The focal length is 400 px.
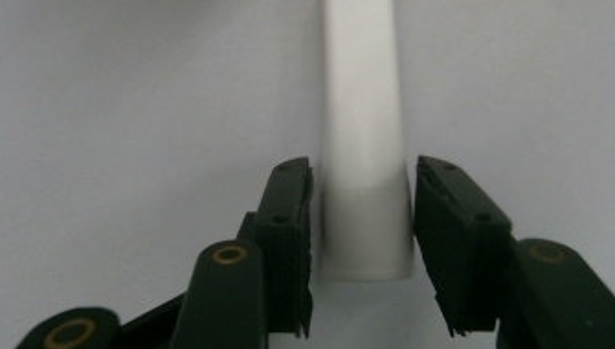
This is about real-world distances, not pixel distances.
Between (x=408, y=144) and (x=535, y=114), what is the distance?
0.043 meters

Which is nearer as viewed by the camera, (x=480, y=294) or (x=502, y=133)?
(x=480, y=294)

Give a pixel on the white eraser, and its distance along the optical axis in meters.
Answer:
(364, 129), 0.100 meters

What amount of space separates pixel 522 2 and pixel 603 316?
113 millimetres

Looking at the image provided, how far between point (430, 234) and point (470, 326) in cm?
1.9

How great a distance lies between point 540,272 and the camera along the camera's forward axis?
0.201ft

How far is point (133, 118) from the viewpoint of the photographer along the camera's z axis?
0.120 metres

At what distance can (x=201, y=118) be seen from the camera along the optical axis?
121 millimetres

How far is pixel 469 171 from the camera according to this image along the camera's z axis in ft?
0.398

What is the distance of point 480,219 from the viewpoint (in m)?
0.069

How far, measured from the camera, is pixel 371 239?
0.085 metres

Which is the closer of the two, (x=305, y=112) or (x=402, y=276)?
(x=402, y=276)

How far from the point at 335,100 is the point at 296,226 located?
0.043m

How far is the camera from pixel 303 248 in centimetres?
7.7

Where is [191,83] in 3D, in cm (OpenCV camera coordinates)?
(-3.5, -2.8, 12.2)

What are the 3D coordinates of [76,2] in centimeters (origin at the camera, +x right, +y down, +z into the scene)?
(-7.1, -5.3, 12.4)

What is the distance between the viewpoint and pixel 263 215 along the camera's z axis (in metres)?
0.073

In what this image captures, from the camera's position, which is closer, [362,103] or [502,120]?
[362,103]
